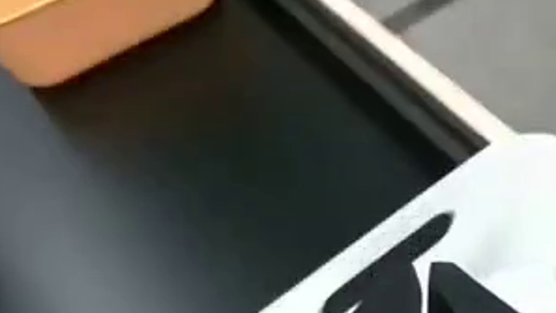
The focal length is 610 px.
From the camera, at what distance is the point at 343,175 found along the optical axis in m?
0.31

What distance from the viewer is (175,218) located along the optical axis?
1.054 feet

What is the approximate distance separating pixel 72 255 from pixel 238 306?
9.8 cm

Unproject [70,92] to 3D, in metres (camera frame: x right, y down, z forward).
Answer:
(-0.127, -0.039, 0.406)

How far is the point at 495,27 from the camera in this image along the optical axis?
1.51 meters

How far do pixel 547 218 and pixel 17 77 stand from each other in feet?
1.09

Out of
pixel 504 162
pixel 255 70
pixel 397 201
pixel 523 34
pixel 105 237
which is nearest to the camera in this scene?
pixel 504 162

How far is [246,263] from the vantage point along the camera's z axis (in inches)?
11.52

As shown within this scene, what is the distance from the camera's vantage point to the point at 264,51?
0.38 m

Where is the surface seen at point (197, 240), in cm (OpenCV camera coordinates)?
(-3.8, 4.2, 30.9)

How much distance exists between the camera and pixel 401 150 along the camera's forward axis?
0.31 metres

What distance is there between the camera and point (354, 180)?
30.5cm

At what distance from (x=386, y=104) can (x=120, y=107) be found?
0.533 feet

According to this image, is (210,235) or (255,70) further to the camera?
(255,70)

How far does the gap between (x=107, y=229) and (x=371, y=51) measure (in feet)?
0.55

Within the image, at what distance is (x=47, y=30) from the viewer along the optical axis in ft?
1.24

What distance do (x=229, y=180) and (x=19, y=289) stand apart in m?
0.12

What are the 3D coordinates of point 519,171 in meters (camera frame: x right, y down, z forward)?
(0.079, 0.005, 0.191)

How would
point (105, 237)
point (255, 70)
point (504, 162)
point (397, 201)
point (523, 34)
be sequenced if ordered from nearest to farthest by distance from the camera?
point (504, 162) < point (397, 201) < point (105, 237) < point (255, 70) < point (523, 34)

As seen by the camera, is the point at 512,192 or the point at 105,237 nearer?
the point at 512,192

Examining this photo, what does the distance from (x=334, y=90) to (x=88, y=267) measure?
0.517 feet

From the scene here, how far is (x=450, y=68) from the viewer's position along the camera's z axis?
1.46 metres
